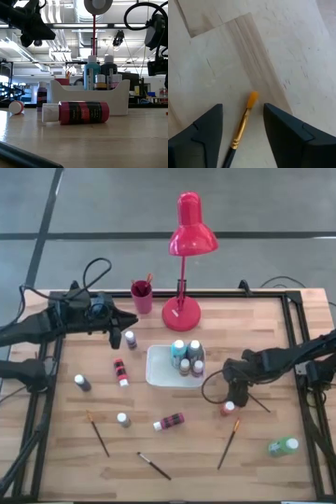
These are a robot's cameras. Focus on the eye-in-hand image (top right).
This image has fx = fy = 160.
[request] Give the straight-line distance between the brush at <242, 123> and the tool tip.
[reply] 0.9 centimetres
